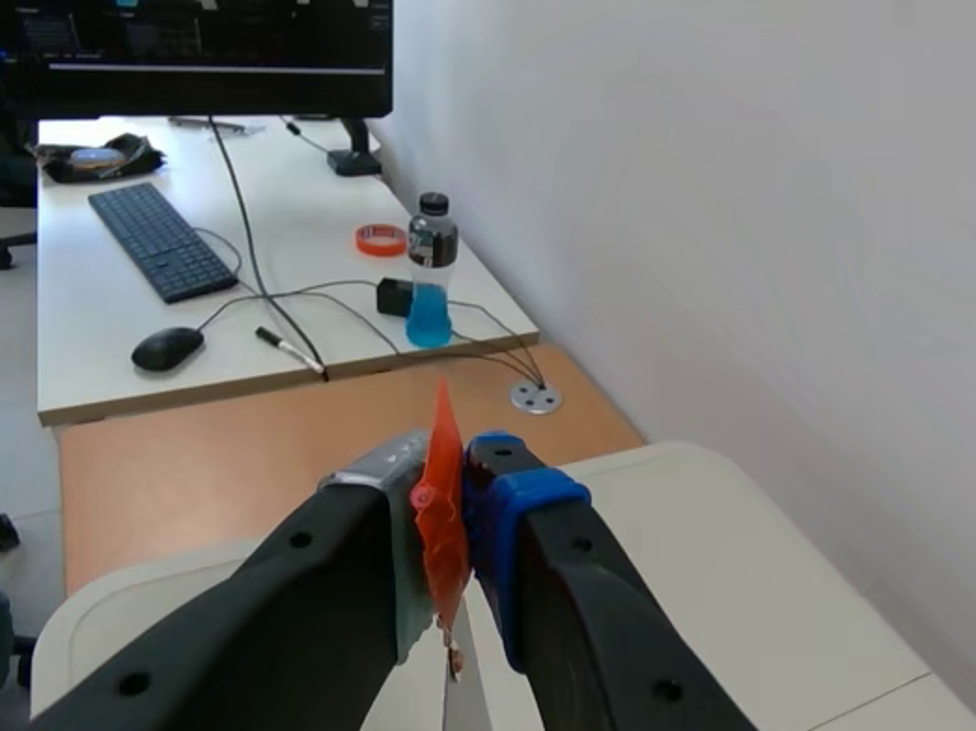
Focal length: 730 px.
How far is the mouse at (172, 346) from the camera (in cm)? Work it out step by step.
Actual span ~ 9.6 cm
Edge pixels: (135, 365), (200, 332)
Span in pixels = sqrt((200 - 135)**2 + (365 - 332)**2) = 73 px
Distance = focal length * actual span / span in pixels = 730 * 9.6 / 73 = 96.0 cm
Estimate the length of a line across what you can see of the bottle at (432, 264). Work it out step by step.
Actual span ~ 22.9 cm
Edge pixels: (431, 347), (434, 193)
Span in pixels = sqrt((434 - 431)**2 + (347 - 193)**2) = 154 px
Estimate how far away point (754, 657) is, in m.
0.51
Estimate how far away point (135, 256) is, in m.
1.16
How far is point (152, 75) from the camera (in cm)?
116.0
